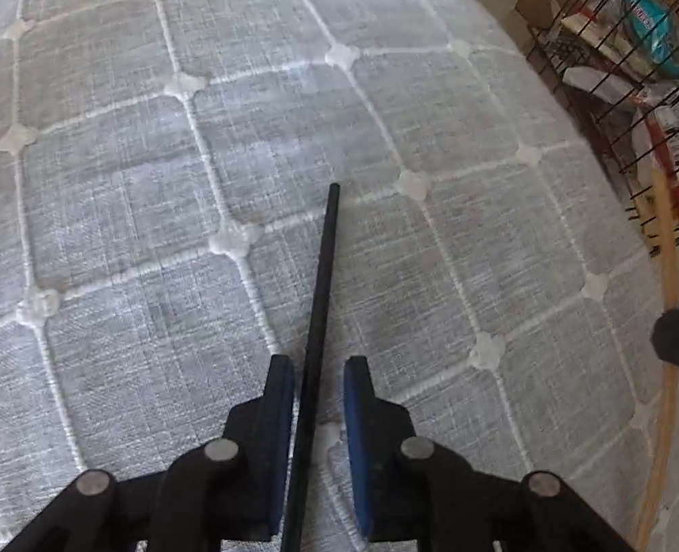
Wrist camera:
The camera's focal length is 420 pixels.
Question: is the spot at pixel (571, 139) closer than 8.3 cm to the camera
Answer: no

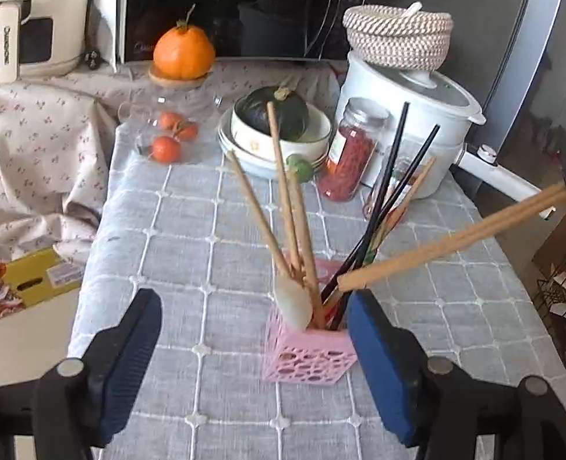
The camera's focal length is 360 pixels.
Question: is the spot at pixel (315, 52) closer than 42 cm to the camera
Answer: no

